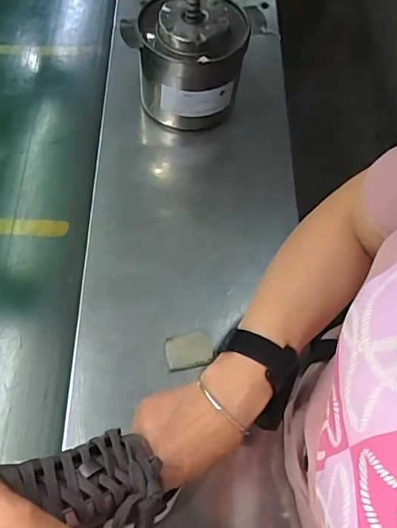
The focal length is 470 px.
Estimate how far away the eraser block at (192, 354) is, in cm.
52.5
